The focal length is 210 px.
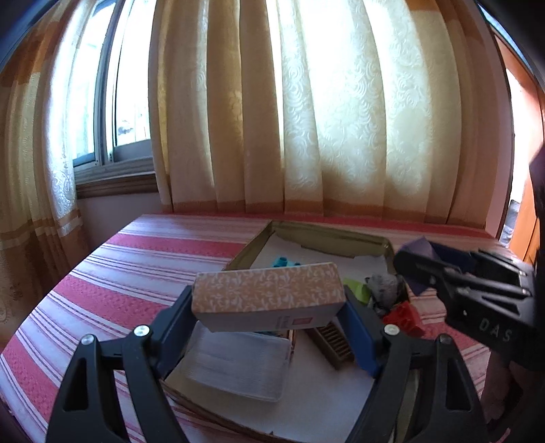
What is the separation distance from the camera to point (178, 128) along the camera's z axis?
40.8 cm

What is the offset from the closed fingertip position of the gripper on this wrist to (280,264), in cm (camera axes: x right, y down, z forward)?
(1.3, -0.5, 6.8)

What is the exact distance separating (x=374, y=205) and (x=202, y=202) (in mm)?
431

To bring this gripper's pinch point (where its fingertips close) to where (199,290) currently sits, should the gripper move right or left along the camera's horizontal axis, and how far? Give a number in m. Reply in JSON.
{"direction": "left", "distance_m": 0.033}

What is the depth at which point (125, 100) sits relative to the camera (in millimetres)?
533

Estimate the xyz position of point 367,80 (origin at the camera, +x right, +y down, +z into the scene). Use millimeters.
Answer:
(216, -328, 318)

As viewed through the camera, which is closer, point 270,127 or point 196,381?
point 196,381

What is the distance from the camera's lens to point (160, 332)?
0.227ft

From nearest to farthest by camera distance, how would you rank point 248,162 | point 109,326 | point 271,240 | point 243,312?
point 243,312 < point 109,326 < point 271,240 < point 248,162

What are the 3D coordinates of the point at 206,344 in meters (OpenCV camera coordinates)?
(-0.047, 0.087, 0.141)

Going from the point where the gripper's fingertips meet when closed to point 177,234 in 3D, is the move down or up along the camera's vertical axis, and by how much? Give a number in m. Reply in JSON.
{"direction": "up", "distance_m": 0.033}

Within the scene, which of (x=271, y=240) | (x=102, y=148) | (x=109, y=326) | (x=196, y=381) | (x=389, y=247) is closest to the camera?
(x=196, y=381)

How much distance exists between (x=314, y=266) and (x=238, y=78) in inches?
16.91

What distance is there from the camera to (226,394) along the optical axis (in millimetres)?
127

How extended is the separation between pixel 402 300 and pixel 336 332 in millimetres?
75

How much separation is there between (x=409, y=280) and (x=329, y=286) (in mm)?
72

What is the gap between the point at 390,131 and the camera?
39.4 cm

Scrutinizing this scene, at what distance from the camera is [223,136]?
16.24 inches

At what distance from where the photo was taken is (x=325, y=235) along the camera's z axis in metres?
0.32

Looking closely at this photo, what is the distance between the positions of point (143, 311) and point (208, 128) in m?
0.38

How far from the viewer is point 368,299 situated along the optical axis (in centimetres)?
18.8

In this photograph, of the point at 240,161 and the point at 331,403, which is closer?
the point at 331,403

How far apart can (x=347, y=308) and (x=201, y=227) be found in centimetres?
39.0

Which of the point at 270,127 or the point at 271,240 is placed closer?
the point at 271,240

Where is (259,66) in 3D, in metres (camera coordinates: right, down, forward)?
(-0.015, -0.343, 0.327)

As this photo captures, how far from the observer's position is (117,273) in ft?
0.89

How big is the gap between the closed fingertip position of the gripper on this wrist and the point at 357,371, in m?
0.12
